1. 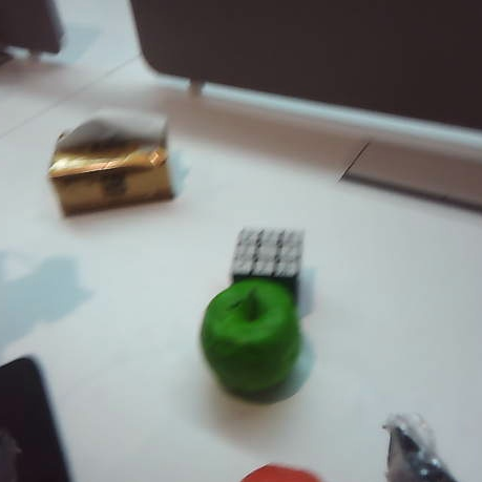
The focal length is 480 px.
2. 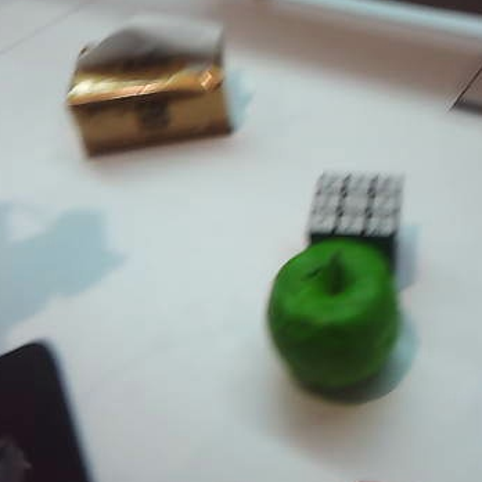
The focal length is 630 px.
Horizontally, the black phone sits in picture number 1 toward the left.
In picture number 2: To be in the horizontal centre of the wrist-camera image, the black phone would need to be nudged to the right.
